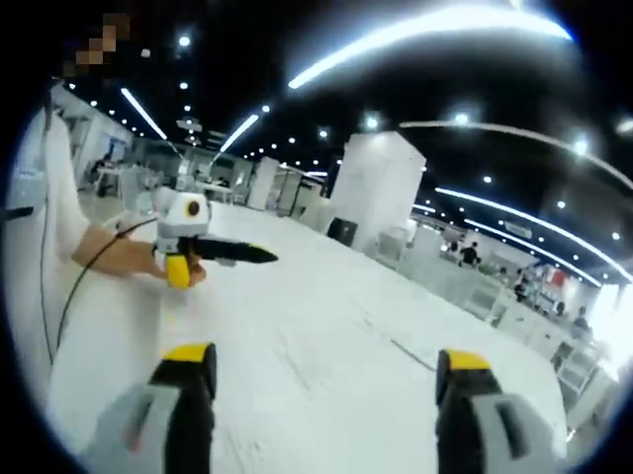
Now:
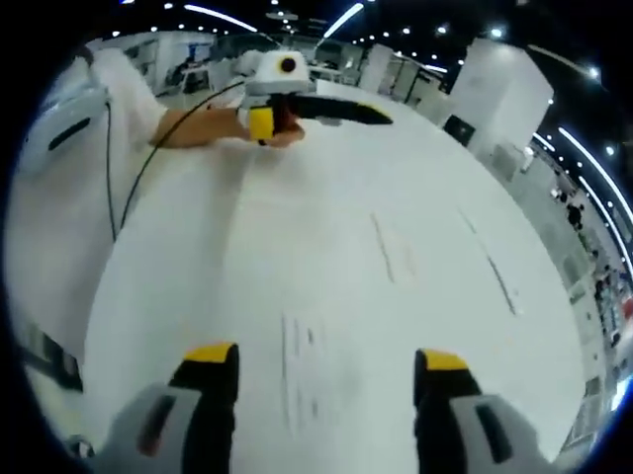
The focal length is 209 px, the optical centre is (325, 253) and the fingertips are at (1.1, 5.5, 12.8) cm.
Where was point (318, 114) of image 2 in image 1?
[217, 255]
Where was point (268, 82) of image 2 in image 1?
[177, 225]
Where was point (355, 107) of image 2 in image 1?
[247, 248]
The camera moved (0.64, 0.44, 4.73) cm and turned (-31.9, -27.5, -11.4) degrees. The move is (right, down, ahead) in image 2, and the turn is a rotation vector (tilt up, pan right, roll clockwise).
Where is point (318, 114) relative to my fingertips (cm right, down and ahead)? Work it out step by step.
Same point in image 1: (217, 255)
Lens distortion: too large to triangulate
Depth ≈ 23.0 cm
Right of the camera ≈ -0.8 cm
Down from the camera ≈ -18.5 cm
Offset = (right, down, depth) - fingertips = (-0.8, -18.5, 23.0) - (1.1, 5.5, 12.8) = (-1.9, -24.0, 10.2) cm
Would closing now pinch that exact spot? no
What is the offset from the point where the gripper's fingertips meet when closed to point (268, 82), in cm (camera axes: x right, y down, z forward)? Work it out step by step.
Same point in image 1: (177, 225)
Lens distortion: too large to triangulate
Depth ≈ 17.2 cm
Right of the camera ≈ -6.5 cm
Down from the camera ≈ -19.7 cm
Offset = (right, down, depth) - fingertips = (-6.5, -19.7, 17.2) - (1.1, 5.5, 12.8) = (-7.6, -25.2, 4.4) cm
Would closing now pinch that exact spot? no
